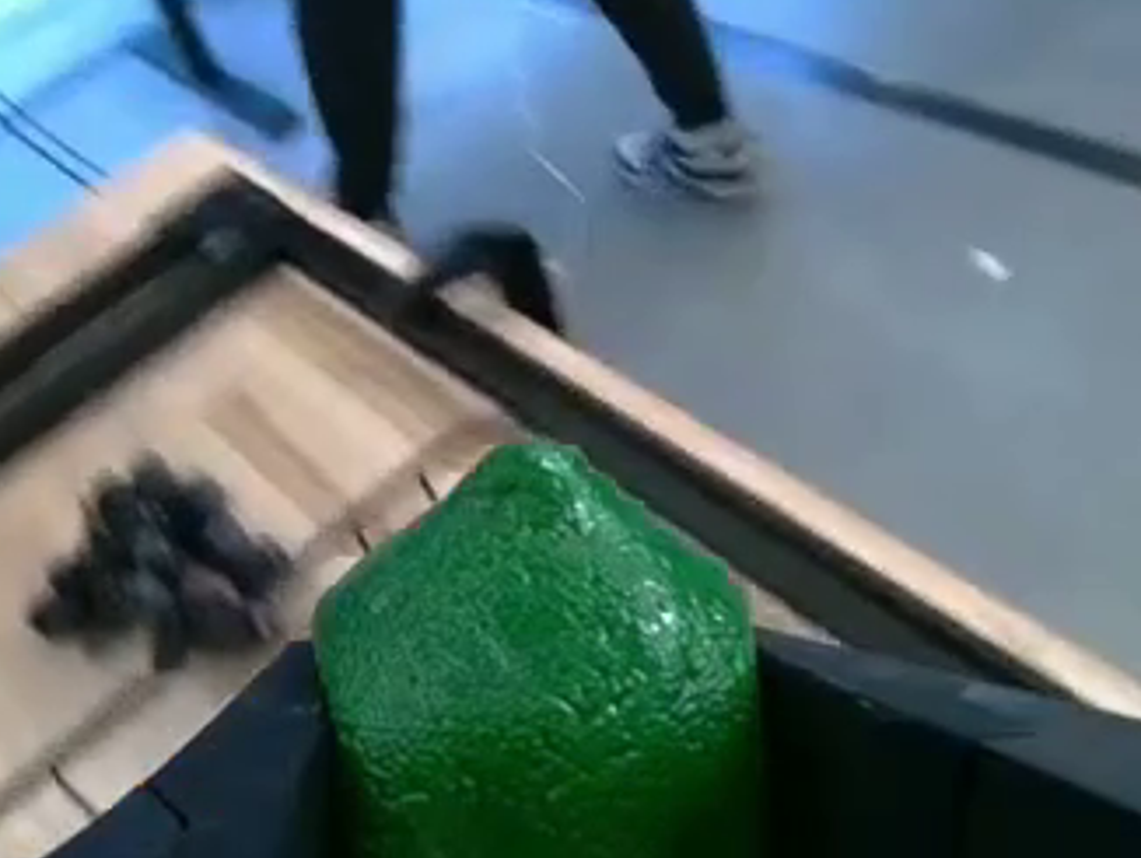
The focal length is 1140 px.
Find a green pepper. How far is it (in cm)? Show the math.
Position in the image: (540, 747)
Edge pixels: (337, 784), (760, 774)
Span in pixels = √((760 - 337)² + (784 - 774)²) = 423 px
Real span ≈ 3.3 cm
Distance from the camera = focal length · real span / span in pixels = 1140 · 3.3 / 423 = 8.9 cm
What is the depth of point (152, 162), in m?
0.72
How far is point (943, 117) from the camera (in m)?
1.90
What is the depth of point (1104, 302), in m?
1.54
